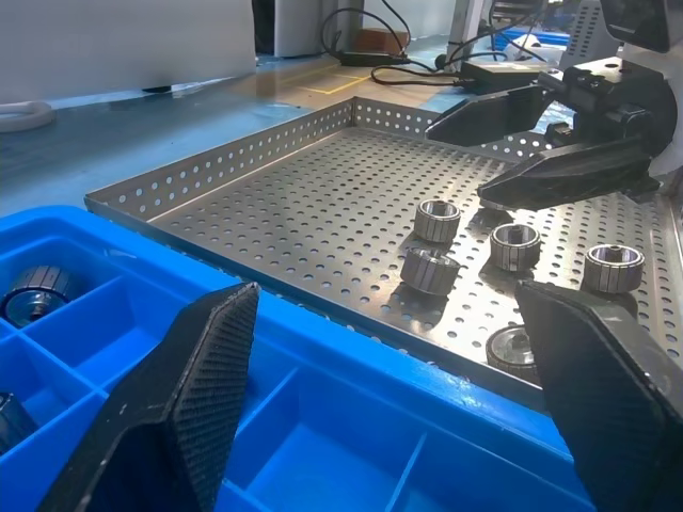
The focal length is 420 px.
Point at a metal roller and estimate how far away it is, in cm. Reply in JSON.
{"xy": [613, 267], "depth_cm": 28.1}
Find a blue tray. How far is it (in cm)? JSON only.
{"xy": [331, 453], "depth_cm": 17.7}
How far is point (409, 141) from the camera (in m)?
0.563
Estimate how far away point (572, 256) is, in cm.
33.5
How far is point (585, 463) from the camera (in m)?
0.075
